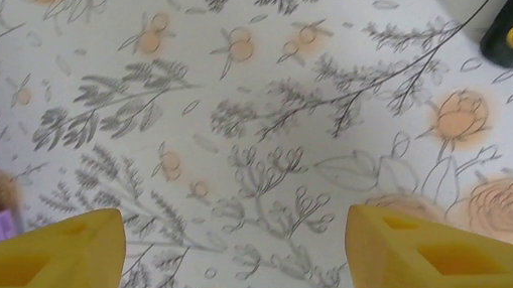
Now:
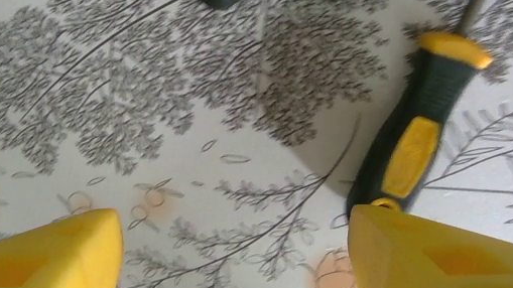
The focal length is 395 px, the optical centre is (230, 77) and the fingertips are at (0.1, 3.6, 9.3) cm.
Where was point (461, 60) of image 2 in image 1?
out of view
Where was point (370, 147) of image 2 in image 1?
[507, 0]
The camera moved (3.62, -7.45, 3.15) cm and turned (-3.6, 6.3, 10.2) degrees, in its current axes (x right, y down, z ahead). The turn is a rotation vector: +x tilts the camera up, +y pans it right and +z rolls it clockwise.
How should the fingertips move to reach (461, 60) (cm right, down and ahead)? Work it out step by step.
Same point in image 1: out of view, so can't triangulate
Estimated depth ≈ 9.8 cm
Right of the camera = (x − centre x) × depth ÷ focal length = (461 − 230) × 9.8 ÷ 395 = 5.7 cm
Down from the camera = (y − centre y) × depth ÷ focal length = (60 − 77) × 9.8 ÷ 395 = -0.4 cm
Offset = (right, down, depth) − fingertips = (5.7, -0.4, 9.8) − (0.1, 3.6, 9.3) = (5.6, -4.0, 0.5) cm
Is that point where the fingertips would close? no
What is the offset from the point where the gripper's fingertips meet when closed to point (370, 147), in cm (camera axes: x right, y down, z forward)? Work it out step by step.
Same point in image 1: (507, 0)
Lens distortion: small
With the camera's turn undone = (507, 0) rotated by (3.6, -6.3, -10.2) degrees = (432, -62)
Disparity in y = -62 − 147 = -209 px
Pixels from centre = -62 − 77 = -139 px
Depth = (focal length × move down − pixels from centre × move ahead) ÷ disparity = (395 × (-7.45) − (-139) × 3.15) ÷ (-209) = (-2942.75 − (-437.85)) ÷ (-209) = -2504.9 ÷ (-209) = 12.0 cm
Right of the camera = (x − centre x) × depth ÷ focal length = (370 − 230) × 12.0 ÷ 395 = 4.3 cm
Down from the camera = (y − centre y) × depth ÷ focal length = (147 − 77) × 12.0 ÷ 395 = 2.1 cm
Offset = (right, down, depth) − fingertips = (4.3, 2.1, 12.0) − (0.1, 3.6, 9.3) = (4.2, -1.5, 2.7) cm
Is that point where the fingertips would close? no
